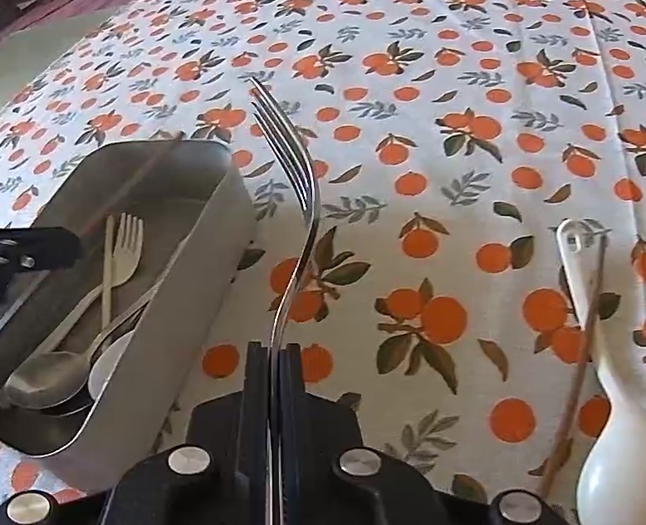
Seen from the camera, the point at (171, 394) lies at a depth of 245 millimetres.
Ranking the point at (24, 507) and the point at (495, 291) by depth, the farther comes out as the point at (495, 291).
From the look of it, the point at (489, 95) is 373 millimetres from the camera.
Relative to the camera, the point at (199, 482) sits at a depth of 75 millimetres.
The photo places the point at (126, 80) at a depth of 523 millimetres.
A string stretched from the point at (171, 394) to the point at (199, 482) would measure 182 millimetres.
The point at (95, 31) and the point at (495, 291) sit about 724 millimetres from each other.
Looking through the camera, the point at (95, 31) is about 688 millimetres away.
